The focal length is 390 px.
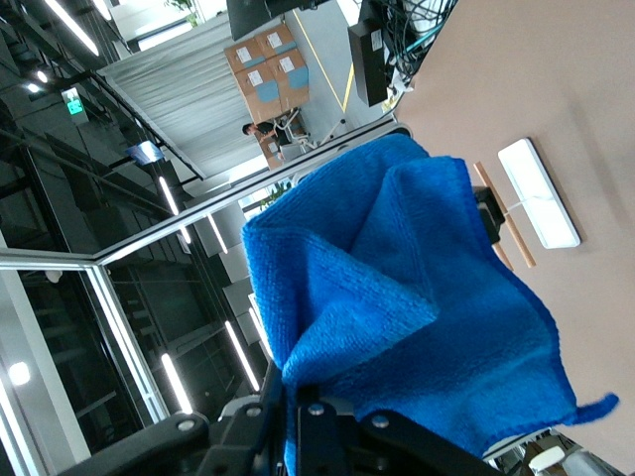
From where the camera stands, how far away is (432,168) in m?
0.158

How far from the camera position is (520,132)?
0.767 m

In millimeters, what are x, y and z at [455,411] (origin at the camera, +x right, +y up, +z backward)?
(51, -64, -142)

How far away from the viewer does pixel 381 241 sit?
148mm

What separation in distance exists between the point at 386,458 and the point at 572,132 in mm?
725

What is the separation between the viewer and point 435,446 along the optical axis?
9.7cm

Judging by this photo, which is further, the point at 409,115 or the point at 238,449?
the point at 409,115

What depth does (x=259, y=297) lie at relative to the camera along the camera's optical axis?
13.2 cm

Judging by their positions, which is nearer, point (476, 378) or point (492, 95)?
point (476, 378)

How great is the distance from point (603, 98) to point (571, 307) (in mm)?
502

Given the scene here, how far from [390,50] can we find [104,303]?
1.200 m

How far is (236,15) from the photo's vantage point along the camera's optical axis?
1046mm

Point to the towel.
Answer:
[397,278]

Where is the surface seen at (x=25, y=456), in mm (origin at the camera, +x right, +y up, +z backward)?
(-550, -405, -712)

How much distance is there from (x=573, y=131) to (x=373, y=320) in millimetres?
698

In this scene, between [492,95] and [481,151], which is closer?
[492,95]

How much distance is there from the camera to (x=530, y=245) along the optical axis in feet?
2.990

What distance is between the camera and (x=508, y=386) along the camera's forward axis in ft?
0.487
